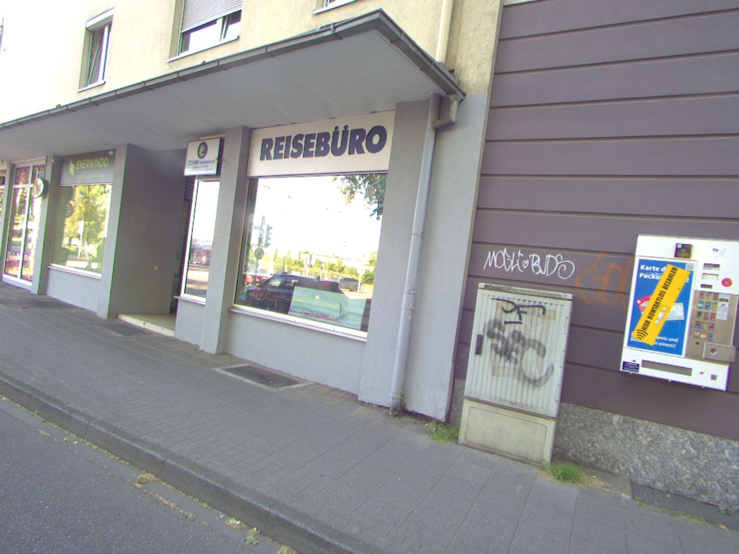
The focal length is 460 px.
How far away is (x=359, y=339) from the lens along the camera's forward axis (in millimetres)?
5155

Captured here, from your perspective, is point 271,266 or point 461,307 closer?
point 461,307

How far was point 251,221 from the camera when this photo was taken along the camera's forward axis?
656 cm

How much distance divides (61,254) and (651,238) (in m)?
12.0

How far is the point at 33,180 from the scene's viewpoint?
11563mm

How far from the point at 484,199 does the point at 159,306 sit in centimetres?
733

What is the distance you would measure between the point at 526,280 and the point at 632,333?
3.10 feet

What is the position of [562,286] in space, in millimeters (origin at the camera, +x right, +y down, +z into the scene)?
(1684, 77, 3981)

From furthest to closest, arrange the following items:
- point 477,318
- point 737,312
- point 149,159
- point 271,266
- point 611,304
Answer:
point 149,159
point 271,266
point 477,318
point 611,304
point 737,312

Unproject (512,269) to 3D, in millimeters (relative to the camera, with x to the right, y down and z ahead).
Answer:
(1314, -62, 4209)

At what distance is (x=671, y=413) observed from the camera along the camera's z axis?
11.7 ft

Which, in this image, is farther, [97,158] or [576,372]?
[97,158]

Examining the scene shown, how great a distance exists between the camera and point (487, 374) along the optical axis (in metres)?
3.91

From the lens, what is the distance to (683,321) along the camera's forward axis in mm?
3361

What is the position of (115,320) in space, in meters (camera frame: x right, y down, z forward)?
(-4.73, 0.79, 8.43)

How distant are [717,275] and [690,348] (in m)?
0.53

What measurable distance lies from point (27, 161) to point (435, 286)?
39.6 ft

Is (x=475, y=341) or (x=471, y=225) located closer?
(x=475, y=341)

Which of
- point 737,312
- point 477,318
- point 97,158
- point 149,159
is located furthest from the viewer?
point 97,158

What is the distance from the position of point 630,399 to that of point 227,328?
5.02 meters

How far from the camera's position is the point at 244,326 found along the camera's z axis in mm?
6364

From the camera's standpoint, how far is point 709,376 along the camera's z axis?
324 cm

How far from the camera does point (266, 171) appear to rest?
6.30 metres
